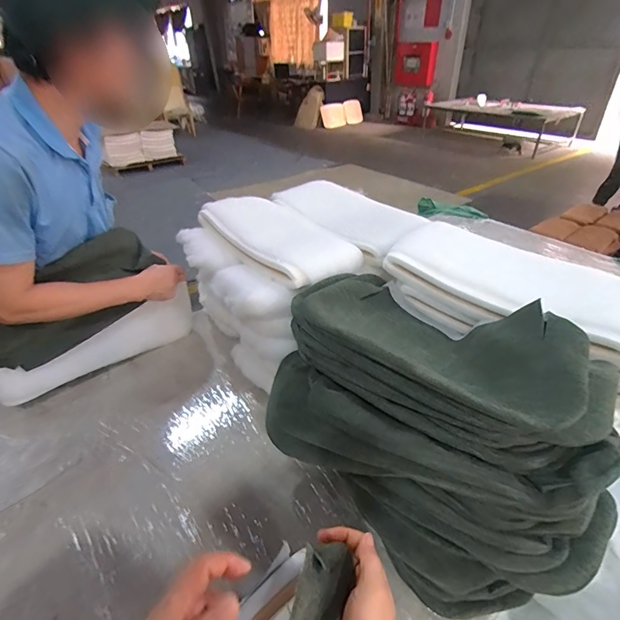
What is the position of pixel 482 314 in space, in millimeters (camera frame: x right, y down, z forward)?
(342, 10, 766)

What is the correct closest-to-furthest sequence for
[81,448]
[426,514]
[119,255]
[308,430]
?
[426,514] → [308,430] → [81,448] → [119,255]

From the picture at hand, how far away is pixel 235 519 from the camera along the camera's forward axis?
27.93 inches

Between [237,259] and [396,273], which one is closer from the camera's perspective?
[396,273]

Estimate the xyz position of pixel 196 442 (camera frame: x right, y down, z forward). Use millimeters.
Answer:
(-239, 280, 816)

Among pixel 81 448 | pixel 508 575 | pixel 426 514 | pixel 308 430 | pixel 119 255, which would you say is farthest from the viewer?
pixel 119 255

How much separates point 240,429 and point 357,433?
37.3cm

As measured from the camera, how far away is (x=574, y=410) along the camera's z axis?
45.5cm

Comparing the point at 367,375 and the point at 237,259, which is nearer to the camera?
the point at 367,375

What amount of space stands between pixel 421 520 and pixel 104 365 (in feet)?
2.667

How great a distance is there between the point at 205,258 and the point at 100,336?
11.89 inches

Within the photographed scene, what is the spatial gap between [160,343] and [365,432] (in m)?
0.712

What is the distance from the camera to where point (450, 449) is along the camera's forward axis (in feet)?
1.712

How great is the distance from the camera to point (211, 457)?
0.795m

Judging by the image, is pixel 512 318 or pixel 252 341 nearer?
pixel 512 318

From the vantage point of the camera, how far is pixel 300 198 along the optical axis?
116.8cm

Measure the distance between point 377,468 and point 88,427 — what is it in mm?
657

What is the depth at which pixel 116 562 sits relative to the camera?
646 millimetres

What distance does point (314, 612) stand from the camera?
0.406 metres

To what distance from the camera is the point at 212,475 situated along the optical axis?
2.518 ft

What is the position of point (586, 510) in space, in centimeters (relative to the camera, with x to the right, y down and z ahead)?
(36.2, 26.3, 50.8)

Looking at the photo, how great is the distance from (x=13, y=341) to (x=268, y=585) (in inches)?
27.89

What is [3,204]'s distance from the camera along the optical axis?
0.653 m
